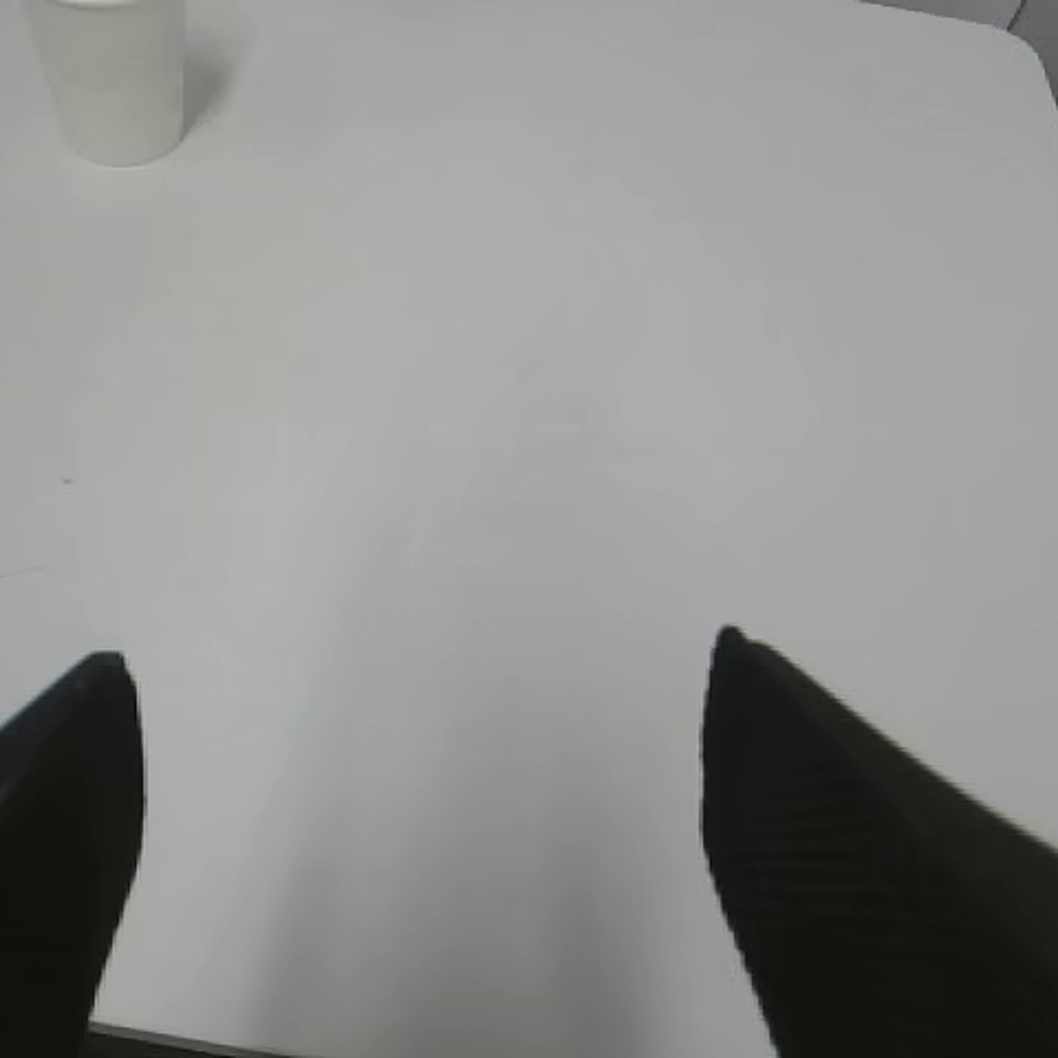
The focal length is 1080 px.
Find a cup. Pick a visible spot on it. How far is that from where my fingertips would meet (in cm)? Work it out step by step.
Where the fingertips would meet: pixel (424, 715), depth ~ 12.1 cm
Cup: pixel (111, 78), depth ~ 44.8 cm
Ahead = object depth - fingertip depth = 44.8 - 12.1 = 32.7 cm
Right of the fingertips ~ -13.2 cm
Down from the fingertips ~ -19.4 cm
Straight-line distance = sqrt(ahead**2 + right**2 + down**2) = sqrt(32.7**2 + (-13.2)**2 + (-19.4)**2) = 40.2 cm
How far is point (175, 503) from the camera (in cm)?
38.8
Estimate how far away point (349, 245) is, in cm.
47.8
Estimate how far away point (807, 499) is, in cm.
42.3
